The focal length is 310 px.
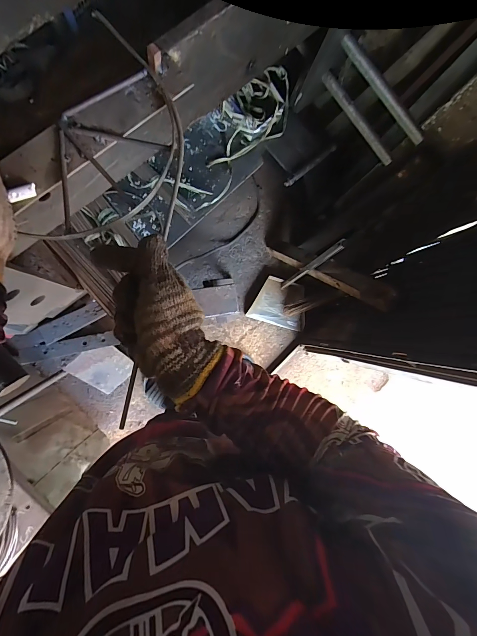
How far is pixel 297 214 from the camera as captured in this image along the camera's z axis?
1.322m

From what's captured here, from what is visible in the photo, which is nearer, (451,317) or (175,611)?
(175,611)

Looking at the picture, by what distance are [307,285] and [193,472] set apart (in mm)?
1093

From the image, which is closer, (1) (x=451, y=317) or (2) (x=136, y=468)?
(2) (x=136, y=468)

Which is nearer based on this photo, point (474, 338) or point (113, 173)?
point (113, 173)

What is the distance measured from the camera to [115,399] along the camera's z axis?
1.225 meters

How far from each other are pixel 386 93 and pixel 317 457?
71.6 cm

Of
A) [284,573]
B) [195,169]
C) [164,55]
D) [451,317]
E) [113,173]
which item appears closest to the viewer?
[284,573]

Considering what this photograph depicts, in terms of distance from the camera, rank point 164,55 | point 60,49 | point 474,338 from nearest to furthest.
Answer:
1. point 164,55
2. point 474,338
3. point 60,49

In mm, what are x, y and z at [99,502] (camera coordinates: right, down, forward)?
(-123, 164, 278)

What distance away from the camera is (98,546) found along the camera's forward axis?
23.6cm

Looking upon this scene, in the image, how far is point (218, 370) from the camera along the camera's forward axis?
11.67 inches

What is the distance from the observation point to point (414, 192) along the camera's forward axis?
2.845ft

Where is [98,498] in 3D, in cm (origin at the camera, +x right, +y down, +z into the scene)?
(-12.6, 16.2, 28.2)

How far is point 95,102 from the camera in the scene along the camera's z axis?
13.03 inches

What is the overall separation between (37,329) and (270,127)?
2.961 feet

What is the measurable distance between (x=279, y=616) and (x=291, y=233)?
132.0cm

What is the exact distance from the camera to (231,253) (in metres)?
1.299

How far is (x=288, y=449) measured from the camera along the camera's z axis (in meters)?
0.304

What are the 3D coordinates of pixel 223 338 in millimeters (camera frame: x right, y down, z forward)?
(-59, 84, 1281)

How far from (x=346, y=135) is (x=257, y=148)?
0.424 m

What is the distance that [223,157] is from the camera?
0.914m

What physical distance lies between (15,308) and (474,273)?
37.16 inches
